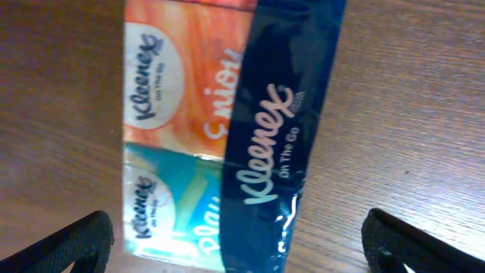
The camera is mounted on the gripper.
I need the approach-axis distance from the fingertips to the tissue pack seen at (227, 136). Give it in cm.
0.8 centimetres
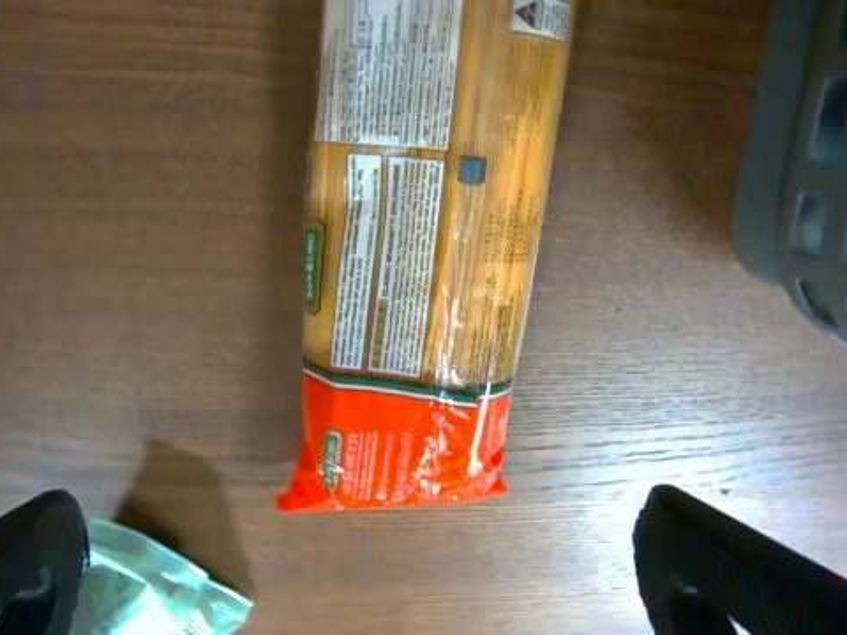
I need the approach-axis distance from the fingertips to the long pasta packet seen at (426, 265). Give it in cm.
11.0 centimetres
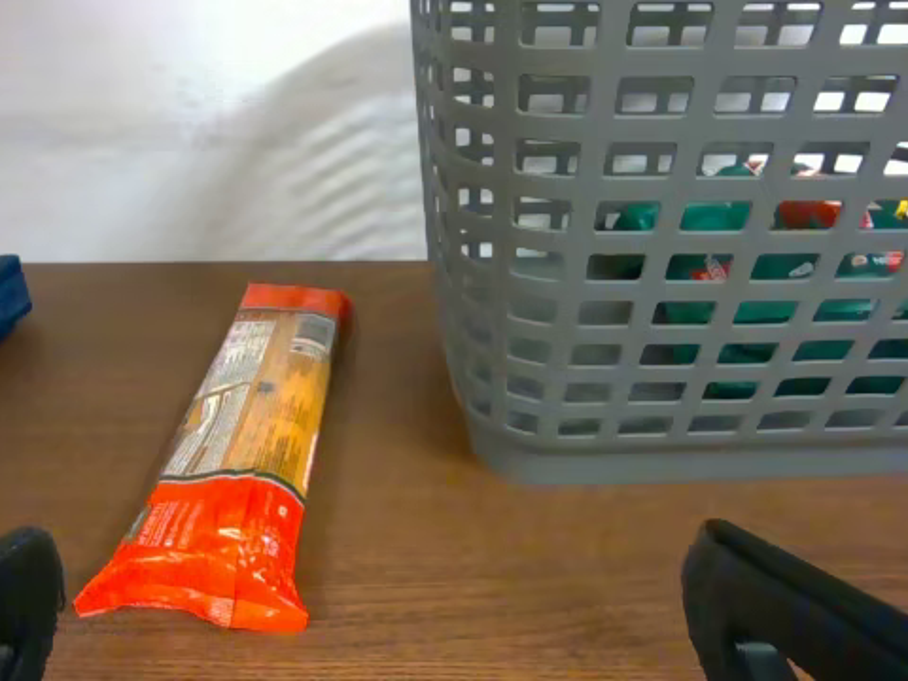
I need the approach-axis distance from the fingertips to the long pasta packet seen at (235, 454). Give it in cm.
18.5 centimetres
